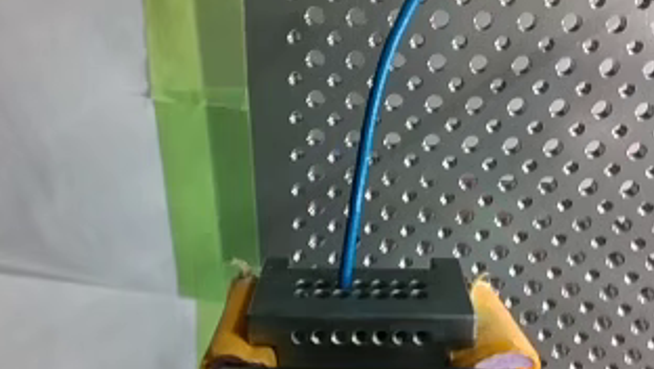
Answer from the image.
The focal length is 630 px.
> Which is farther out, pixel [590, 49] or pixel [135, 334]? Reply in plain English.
Given pixel [590, 49] and pixel [135, 334], the farther one from the lens is pixel [135, 334].
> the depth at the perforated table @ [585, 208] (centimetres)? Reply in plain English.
In camera coordinates, the perforated table @ [585, 208] has a depth of 32.2 centimeters.
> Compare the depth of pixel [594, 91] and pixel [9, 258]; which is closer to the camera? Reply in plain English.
Pixel [594, 91] and pixel [9, 258] differ in depth, and the closer of them is pixel [594, 91].
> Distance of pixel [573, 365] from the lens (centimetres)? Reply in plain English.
The camera is separated from pixel [573, 365] by 35.9 centimeters.
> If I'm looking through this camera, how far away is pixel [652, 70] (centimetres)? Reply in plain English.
Seen from the camera, pixel [652, 70] lies at a depth of 29.9 centimeters.
